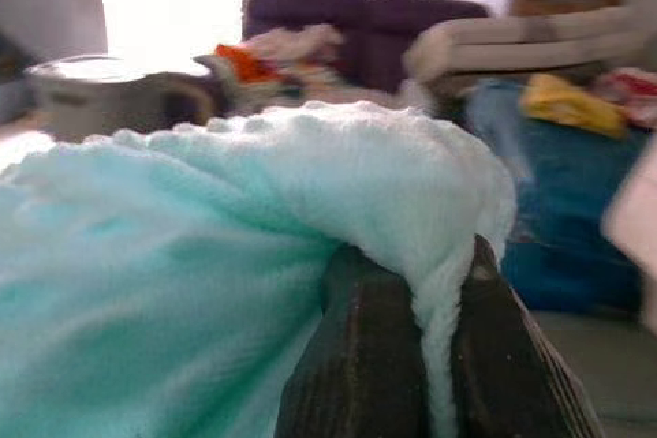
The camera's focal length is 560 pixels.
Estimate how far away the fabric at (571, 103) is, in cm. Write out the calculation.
True span: about 17.9 cm
Opposite edges: (525, 92), (622, 116)
Span in pixels = sqrt((622 - 525)^2 + (116 - 92)^2) = 100 px
Depth = focal length * true span / span in pixels = 560 * 17.9 / 100 = 100.2 cm
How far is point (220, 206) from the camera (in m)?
0.11
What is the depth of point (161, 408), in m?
0.08
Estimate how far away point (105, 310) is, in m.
0.09
